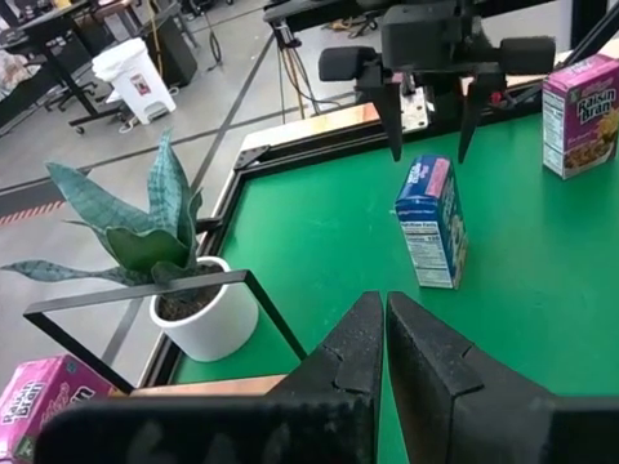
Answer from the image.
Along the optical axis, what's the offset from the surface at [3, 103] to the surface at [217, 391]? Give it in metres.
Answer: -4.62
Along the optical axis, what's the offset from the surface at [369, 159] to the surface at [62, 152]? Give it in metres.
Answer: 3.35
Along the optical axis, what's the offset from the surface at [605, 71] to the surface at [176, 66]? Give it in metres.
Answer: 3.75
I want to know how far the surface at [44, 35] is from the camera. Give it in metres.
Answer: 3.66
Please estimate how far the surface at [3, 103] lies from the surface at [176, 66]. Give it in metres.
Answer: 2.34
